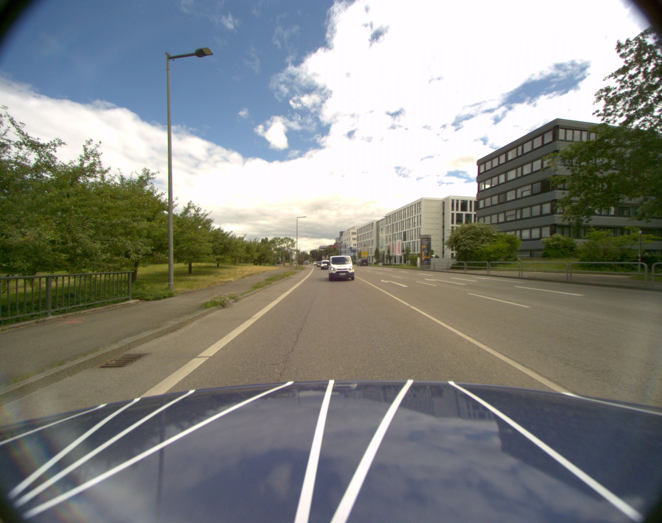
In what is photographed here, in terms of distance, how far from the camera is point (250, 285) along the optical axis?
1573 centimetres

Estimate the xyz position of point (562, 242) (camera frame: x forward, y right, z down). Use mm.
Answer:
(27637, 27303, -2578)

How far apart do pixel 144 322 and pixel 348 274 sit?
13920 mm

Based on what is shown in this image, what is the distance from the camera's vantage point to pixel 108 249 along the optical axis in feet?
27.7

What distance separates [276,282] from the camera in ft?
57.3

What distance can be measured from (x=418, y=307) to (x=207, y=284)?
12.6 m

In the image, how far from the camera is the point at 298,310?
26.4 ft

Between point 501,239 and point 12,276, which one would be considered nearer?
point 12,276

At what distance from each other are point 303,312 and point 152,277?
1916 cm

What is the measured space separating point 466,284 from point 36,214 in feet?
59.5

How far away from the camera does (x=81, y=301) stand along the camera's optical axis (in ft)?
24.3

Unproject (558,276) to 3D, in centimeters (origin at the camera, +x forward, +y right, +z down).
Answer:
(1588, 1547, 87)

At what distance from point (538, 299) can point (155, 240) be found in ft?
64.4

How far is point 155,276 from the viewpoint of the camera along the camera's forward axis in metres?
20.7

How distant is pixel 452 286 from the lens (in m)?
13.2

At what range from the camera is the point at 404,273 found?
82.7 feet

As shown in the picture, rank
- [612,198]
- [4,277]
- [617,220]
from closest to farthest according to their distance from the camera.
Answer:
[4,277]
[612,198]
[617,220]

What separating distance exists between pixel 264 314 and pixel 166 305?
12.6 ft

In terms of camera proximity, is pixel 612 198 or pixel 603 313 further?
pixel 612 198

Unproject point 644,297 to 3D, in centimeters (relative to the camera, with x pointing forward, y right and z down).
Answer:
(849, 1141, 123)

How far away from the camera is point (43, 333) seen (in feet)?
16.6

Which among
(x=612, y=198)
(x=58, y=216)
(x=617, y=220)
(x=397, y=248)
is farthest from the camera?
(x=397, y=248)

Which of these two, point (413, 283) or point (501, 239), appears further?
point (501, 239)
